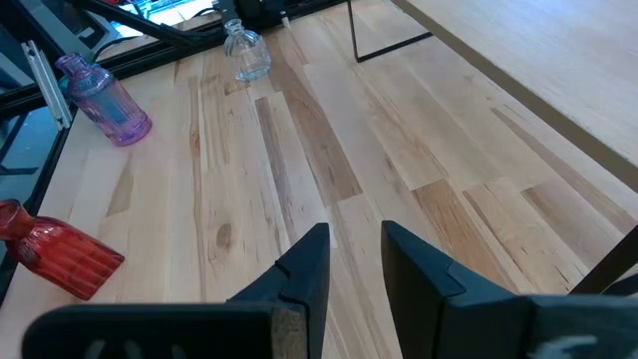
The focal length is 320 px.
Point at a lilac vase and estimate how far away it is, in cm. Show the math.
Position in the image: (96, 91)
Edge pixels: (84, 113), (117, 82)
Size in pixels = √((117 - 84)² + (113 - 82)²) = 45 px
True size ≈ 6.1 cm
Depth = focal length · true size / size in pixels = 320 · 6.1 / 45 = 43.4 cm
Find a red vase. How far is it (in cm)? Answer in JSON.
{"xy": [61, 253], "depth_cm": 29.7}
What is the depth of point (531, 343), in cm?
3.9
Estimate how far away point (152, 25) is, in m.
0.577
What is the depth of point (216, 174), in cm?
40.5
